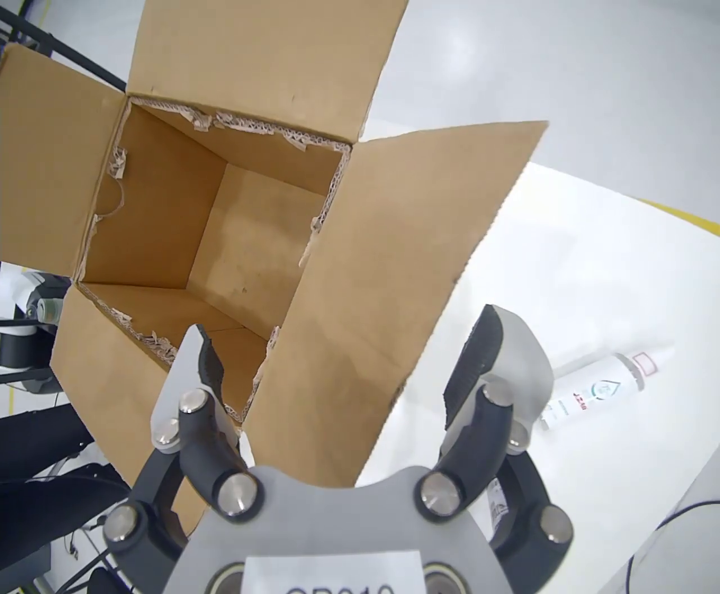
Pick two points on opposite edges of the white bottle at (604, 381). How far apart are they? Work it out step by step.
True span ≈ 3.3 cm
Opposite edges: (596, 361), (612, 398)
Span in pixels = √((612 − 596)² + (398 − 361)²) = 40 px
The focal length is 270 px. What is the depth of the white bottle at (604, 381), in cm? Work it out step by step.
Depth = focal length × true span ÷ span in pixels = 270 × 3.3 ÷ 40 = 22.3 cm
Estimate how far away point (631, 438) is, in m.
0.24
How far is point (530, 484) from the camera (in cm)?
7.3
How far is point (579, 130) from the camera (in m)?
0.73
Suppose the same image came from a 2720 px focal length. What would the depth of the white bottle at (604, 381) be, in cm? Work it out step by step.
Depth = focal length × true span ÷ span in pixels = 2720 × 3.3 ÷ 40 = 224.4 cm
